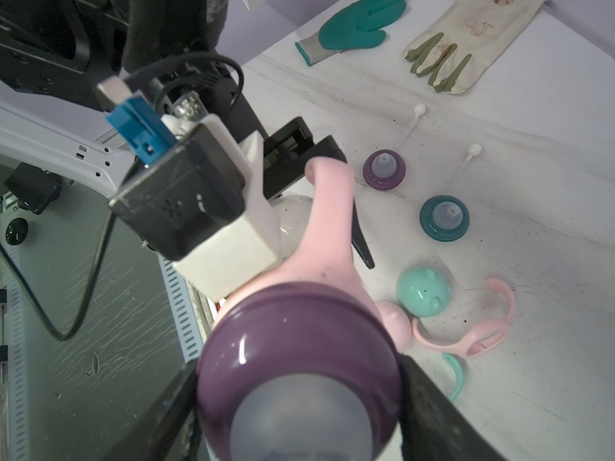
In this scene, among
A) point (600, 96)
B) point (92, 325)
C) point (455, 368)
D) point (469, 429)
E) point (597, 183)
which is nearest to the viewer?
point (469, 429)

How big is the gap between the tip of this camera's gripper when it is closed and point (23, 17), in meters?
0.201

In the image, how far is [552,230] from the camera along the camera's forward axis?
38.4 centimetres

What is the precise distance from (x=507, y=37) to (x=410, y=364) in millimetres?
611

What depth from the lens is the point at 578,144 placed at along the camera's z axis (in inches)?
16.01

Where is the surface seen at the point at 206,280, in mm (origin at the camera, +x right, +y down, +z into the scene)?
(-33, 15, 83)

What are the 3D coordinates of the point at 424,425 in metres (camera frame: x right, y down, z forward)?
(0.034, 0.053, 0.078)

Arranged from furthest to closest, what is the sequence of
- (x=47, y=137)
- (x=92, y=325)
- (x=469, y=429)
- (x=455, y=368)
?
(x=92, y=325) > (x=455, y=368) > (x=47, y=137) > (x=469, y=429)

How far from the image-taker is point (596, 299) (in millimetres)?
354

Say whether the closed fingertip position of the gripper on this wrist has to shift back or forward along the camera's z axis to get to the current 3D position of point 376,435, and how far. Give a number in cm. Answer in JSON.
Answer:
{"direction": "back", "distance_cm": 1.7}

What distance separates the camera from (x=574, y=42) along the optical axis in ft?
1.473

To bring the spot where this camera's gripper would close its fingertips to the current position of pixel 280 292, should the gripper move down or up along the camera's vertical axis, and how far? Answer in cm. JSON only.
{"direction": "up", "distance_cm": 3.2}

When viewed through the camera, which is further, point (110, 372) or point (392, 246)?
point (110, 372)

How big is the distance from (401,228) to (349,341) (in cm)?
38.0

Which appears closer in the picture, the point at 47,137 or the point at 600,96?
the point at 47,137

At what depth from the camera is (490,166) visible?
1.391 feet

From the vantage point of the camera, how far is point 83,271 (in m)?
0.529

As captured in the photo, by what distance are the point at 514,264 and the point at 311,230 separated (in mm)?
410

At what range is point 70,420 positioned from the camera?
44.9 cm

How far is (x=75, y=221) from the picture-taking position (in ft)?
1.864

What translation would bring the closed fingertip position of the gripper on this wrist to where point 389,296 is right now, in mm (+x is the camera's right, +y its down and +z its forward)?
(128, 44, 307)

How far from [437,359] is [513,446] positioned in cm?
11.3

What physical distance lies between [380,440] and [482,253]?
393 mm

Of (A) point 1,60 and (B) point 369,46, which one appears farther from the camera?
(B) point 369,46

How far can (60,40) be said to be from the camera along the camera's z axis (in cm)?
13.0

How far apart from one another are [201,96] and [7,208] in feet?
2.799

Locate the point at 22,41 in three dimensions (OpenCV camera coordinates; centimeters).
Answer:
(-14.7, -9.0, 12.4)
